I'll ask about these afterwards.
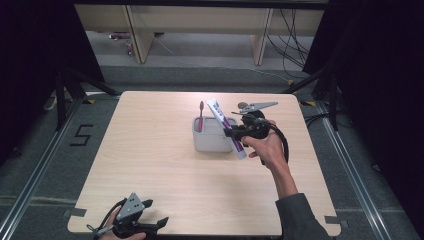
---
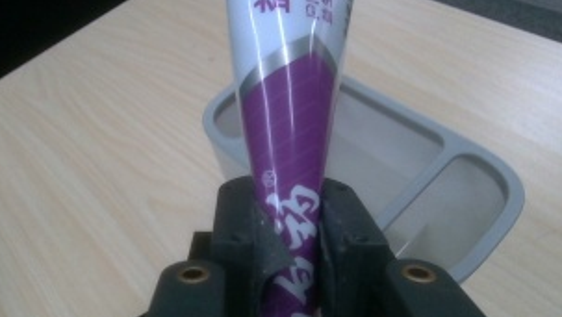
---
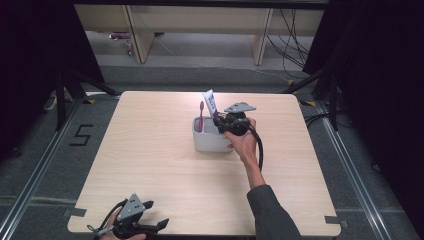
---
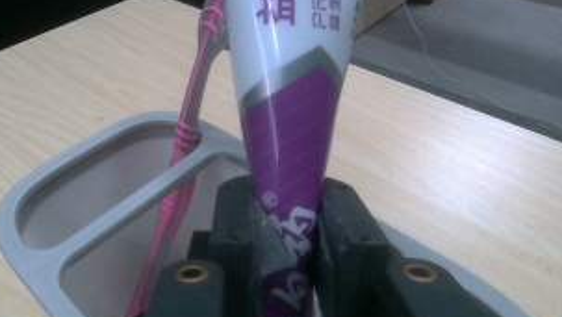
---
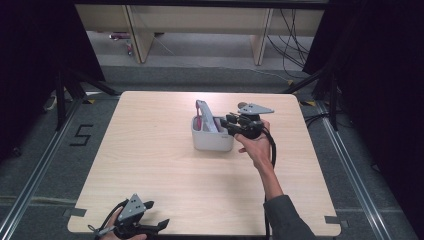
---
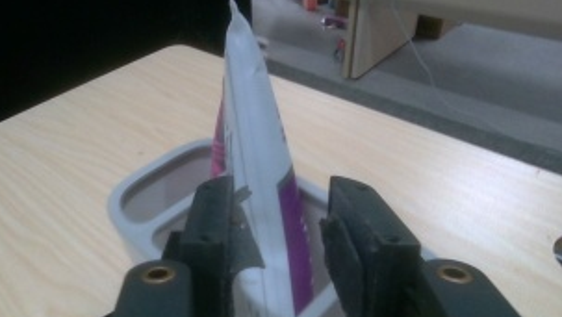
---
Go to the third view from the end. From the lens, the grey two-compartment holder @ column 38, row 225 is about 4.7 in away.
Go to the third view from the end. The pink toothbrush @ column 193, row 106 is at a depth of 5.5 in.
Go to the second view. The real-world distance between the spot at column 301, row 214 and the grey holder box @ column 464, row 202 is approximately 5.2 in.
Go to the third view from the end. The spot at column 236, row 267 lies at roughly 2.8 in from the camera.
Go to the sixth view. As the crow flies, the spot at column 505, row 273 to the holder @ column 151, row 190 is 9.7 in.
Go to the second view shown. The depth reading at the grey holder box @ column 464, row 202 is 7.5 in.
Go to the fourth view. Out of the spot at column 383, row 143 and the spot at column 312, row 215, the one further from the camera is the spot at column 383, row 143.
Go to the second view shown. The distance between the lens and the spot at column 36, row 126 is 15.4 in.
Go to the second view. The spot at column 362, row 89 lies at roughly 8.6 in from the camera.
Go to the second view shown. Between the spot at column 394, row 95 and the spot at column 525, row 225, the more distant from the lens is the spot at column 394, row 95.
